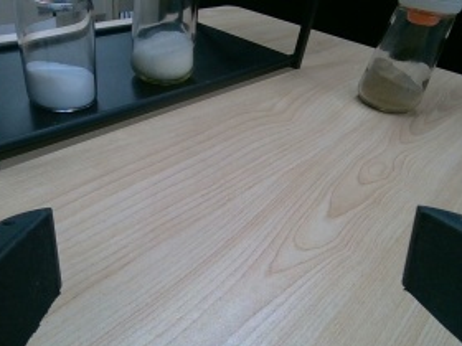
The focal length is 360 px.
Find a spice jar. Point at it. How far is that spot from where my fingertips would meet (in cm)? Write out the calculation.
Where the fingertips would meet: pixel (223, 222), depth ≈ 11.4 cm
Spice jar: pixel (410, 56), depth ≈ 35.4 cm
Ahead = object depth − fingertip depth = 35.4 − 11.4 = 24.0 cm
Right of the fingertips ≈ 20.7 cm
Down from the fingertips ≈ -14.9 cm
Straight-line distance = √(ahead² + right² + down²) = √(24.0² + 20.7² + (-14.9)²) = 35.0 cm
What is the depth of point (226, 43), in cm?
50.2
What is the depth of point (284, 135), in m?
0.334
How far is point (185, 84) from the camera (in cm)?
37.5
